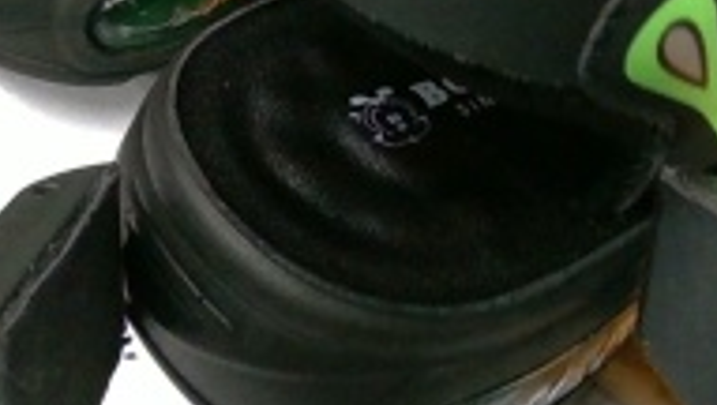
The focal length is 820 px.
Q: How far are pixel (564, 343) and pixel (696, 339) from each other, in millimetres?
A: 15 millimetres
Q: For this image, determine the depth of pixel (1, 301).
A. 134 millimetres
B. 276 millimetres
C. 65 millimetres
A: C
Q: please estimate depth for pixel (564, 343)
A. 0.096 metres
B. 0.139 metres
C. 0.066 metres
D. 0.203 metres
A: A
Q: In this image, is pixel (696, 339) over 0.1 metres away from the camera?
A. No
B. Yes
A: A
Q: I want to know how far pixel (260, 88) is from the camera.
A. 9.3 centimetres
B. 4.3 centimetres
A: A
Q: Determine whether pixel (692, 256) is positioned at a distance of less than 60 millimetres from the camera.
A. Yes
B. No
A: B
